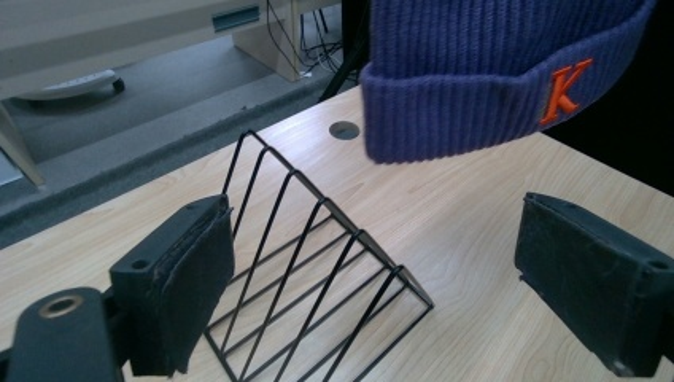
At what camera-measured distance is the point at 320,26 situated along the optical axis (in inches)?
80.32

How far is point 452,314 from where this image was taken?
1.150 ft

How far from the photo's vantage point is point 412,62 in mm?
181

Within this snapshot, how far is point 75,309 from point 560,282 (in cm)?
9.8

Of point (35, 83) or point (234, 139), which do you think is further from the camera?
point (234, 139)

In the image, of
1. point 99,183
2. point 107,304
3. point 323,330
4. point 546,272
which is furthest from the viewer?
point 99,183

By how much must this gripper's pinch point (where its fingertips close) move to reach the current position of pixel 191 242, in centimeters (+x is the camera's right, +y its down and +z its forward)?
(-4.1, 0.4, -4.0)

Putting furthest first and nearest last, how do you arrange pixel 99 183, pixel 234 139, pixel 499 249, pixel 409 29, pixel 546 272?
pixel 234 139
pixel 99 183
pixel 499 249
pixel 409 29
pixel 546 272

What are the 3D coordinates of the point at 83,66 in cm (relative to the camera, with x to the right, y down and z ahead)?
(-83.3, -41.0, 112.1)

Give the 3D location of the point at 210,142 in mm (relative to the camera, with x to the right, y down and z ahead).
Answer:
(-519, -200, 1409)

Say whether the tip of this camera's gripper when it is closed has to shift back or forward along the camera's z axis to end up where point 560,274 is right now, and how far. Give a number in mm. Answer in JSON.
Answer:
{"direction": "back", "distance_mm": 34}

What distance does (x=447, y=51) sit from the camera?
0.579ft

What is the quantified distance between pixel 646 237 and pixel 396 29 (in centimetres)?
46.4

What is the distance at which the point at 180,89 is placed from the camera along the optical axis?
1660 mm

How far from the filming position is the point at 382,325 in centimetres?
34.0

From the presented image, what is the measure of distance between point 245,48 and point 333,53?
49.6 centimetres

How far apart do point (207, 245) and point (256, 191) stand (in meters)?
0.383

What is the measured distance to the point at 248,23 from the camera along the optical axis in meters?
1.445

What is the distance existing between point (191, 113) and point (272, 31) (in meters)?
0.568

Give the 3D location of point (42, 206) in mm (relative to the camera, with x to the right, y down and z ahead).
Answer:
(-1000, 50, 1158)

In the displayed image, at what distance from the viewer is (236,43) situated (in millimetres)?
1984

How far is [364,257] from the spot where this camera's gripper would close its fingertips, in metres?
0.286

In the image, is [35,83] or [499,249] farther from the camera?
[35,83]

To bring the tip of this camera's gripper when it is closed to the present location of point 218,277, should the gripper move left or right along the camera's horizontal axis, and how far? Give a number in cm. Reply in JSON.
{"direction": "left", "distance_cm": 3.9}

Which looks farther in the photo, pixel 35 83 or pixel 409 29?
pixel 35 83

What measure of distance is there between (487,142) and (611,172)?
458 mm

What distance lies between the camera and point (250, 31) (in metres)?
1.805
